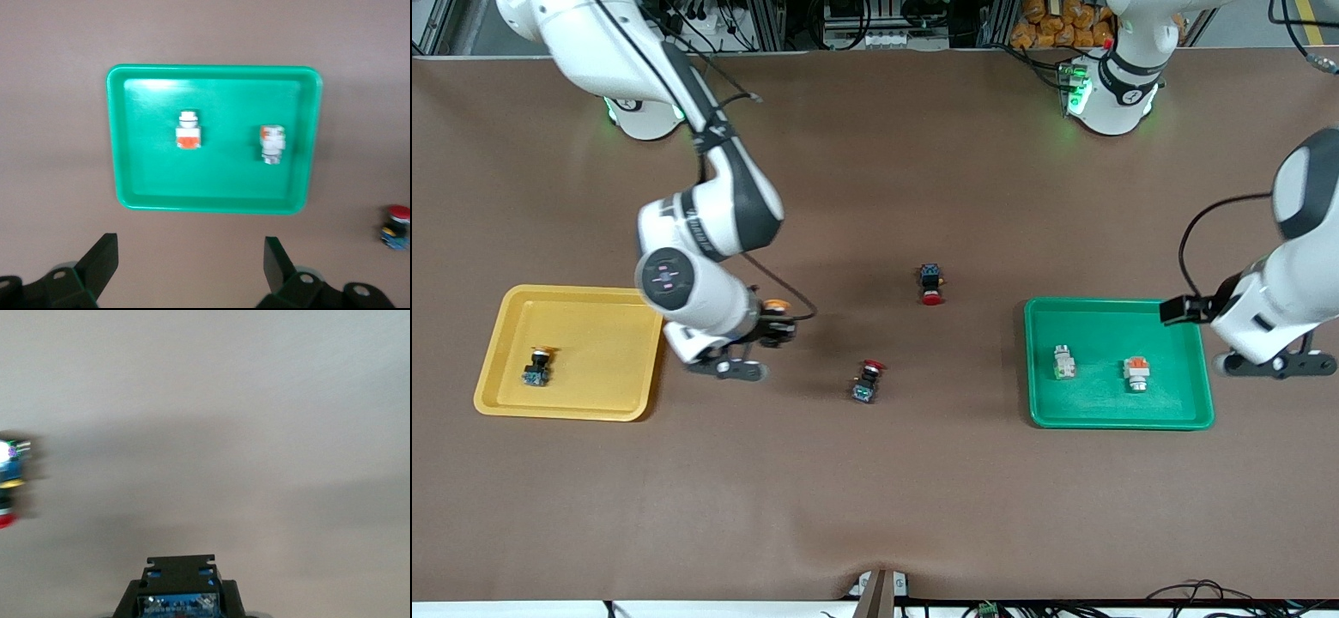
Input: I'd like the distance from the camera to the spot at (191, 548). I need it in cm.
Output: 28.7
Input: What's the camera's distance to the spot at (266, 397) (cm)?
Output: 25.4
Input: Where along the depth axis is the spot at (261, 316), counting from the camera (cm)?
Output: 24.3
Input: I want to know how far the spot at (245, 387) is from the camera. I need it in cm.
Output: 25.4
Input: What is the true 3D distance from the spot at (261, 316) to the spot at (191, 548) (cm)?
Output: 19.9
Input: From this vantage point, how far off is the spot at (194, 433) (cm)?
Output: 26.5
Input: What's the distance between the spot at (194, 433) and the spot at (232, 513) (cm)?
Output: 7.6
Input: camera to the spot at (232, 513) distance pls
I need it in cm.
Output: 27.6
